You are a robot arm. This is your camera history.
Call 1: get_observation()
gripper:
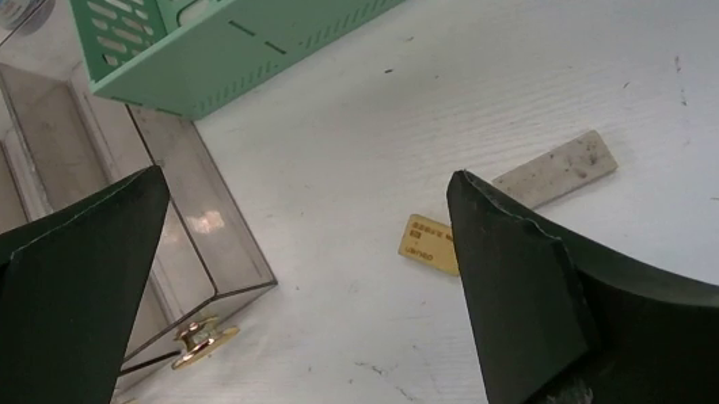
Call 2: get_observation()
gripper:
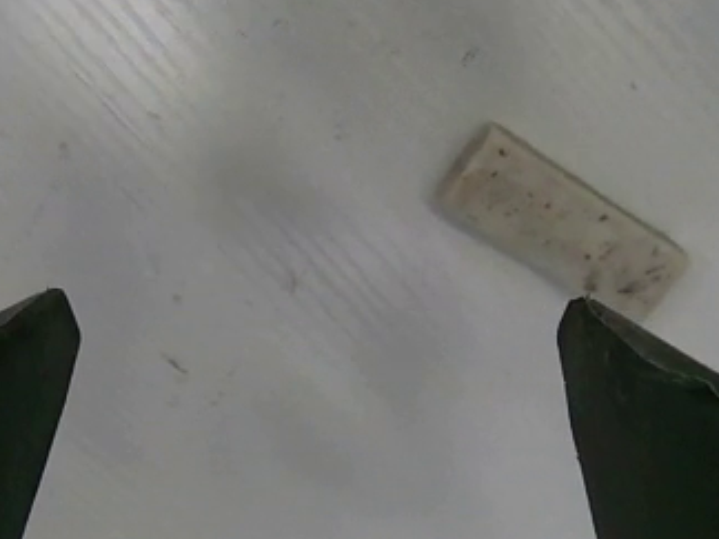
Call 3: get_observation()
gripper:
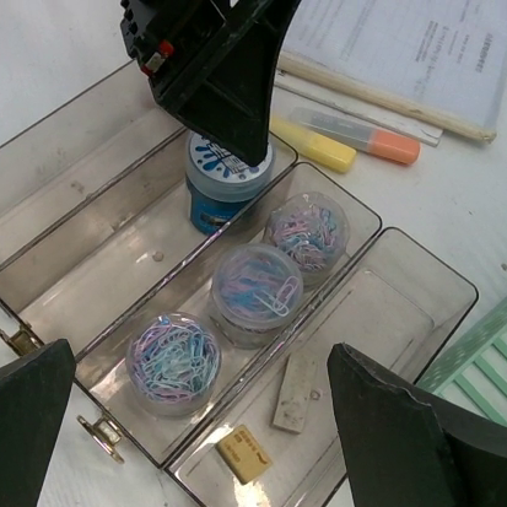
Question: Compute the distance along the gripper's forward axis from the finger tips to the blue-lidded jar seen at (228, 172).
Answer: 19.4 cm

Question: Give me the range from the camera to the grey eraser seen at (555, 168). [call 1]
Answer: 25.5 cm

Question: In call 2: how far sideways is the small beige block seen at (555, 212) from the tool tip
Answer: 5.0 cm right

